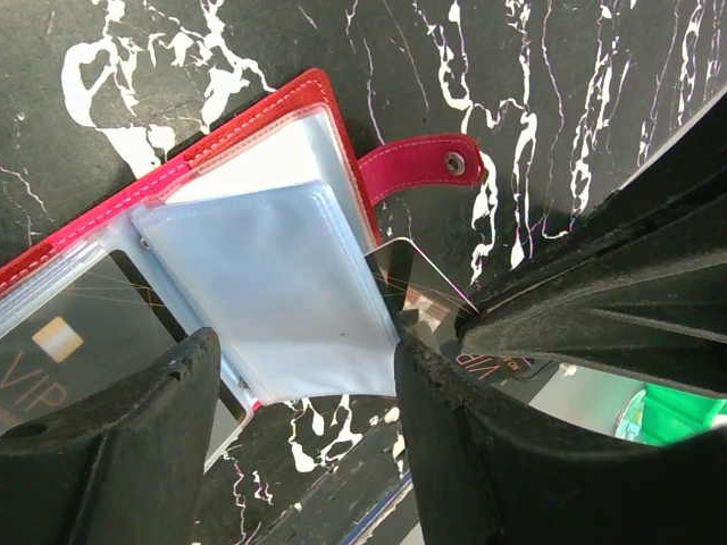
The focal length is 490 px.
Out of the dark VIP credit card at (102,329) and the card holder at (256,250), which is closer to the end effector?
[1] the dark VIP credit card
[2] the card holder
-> 2
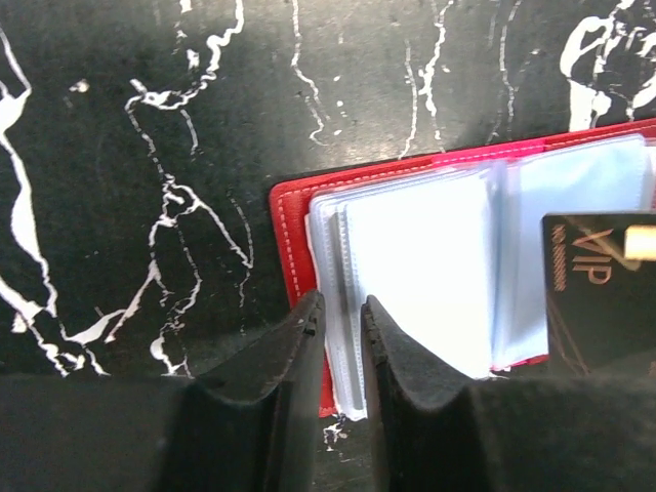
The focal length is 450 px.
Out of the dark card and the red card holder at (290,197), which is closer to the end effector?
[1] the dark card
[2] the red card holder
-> 2
